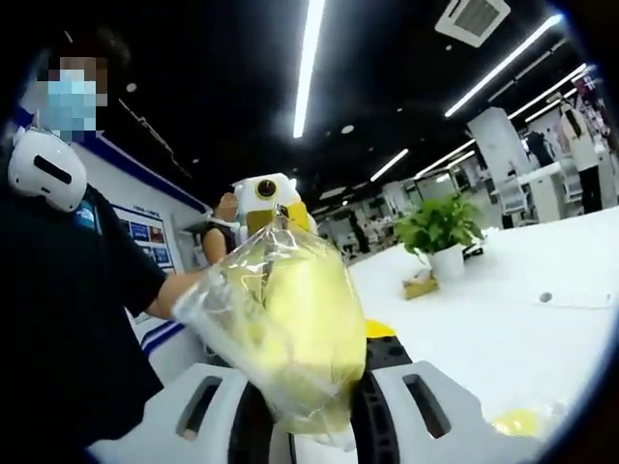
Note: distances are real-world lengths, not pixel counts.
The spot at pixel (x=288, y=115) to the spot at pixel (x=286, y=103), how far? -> 0.8 feet
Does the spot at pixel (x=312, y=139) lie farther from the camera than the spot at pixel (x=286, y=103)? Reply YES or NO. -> YES
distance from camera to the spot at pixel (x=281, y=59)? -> 5.4 feet
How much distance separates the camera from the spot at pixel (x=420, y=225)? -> 2.2 feet
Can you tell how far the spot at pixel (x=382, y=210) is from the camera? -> 16.6 feet
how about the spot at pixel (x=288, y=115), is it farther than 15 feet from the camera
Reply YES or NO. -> NO
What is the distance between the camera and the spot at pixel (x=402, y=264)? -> 3.8 feet
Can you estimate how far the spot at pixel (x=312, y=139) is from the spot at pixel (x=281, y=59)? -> 6.0 feet
